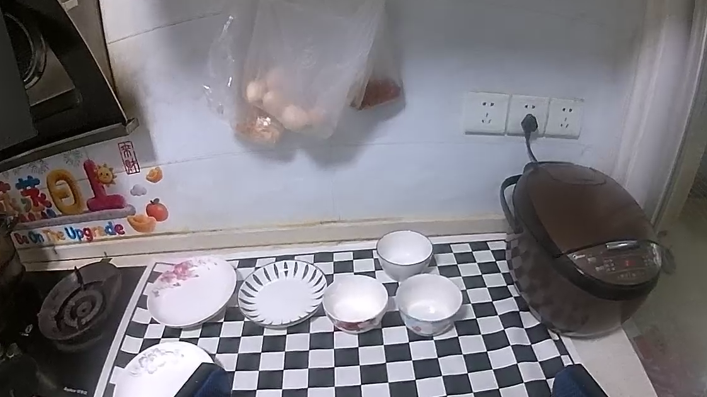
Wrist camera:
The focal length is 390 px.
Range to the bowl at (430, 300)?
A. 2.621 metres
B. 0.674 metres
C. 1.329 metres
B
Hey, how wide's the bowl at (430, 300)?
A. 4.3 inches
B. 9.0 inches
A
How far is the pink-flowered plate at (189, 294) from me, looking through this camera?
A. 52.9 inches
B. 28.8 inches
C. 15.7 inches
B
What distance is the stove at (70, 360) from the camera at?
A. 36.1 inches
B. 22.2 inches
B
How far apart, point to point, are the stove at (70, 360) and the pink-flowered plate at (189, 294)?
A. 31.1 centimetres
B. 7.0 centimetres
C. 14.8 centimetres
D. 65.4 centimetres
A
